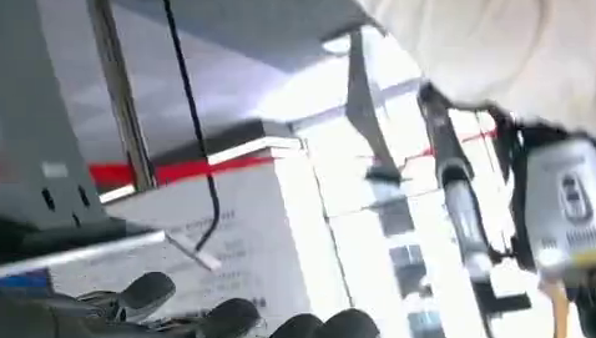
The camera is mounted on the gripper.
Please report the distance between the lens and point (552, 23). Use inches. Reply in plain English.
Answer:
Relative to the camera, point (552, 23) sits at a depth of 23.4 inches.
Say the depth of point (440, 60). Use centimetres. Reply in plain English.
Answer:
From where the picture was taken, point (440, 60) is about 60.5 centimetres away.
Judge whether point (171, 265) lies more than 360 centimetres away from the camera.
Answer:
Yes
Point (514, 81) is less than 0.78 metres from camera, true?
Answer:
Yes
